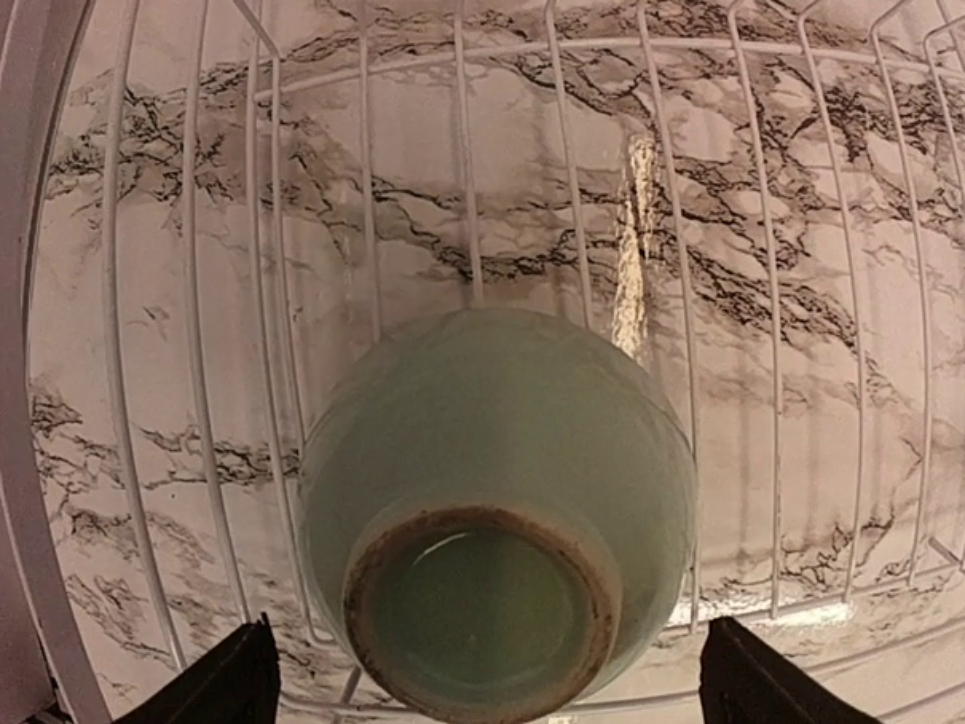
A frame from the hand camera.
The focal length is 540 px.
What two moves in the plane normal to the approach direction would put the TCP in line with the mug at (498,490)? 0.002 m to the right, then 0.028 m up.
What forward advance puts the fingertips level with the mug at (498,490)? 0.017 m.
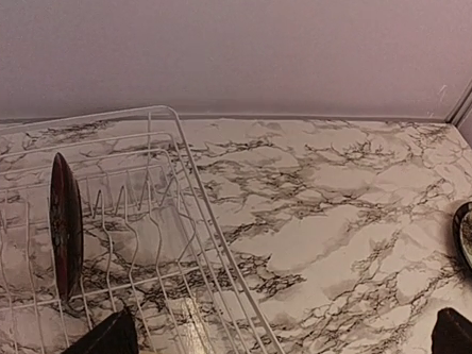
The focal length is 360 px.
What forward advance puts the fingertips level with the dark plate at (64,203)? 0.172 m.
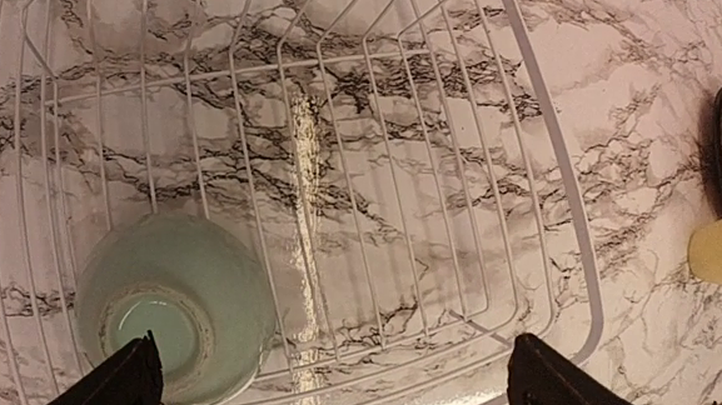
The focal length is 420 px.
What forward advance puts the fingertips level with the small pale-green glazed bowl at (169,275)? 0.075 m.
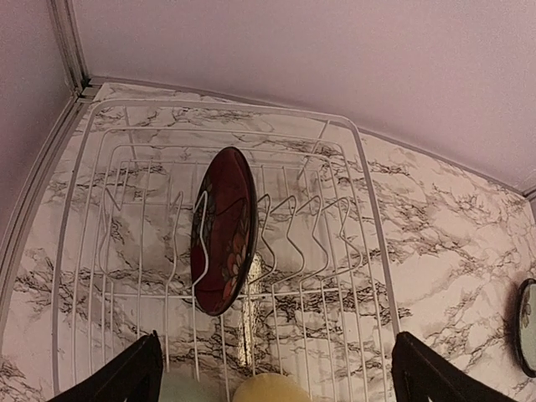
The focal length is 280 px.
What forward advance puts the fingertips level with the dark plate at (231,218)? 0.139 m.
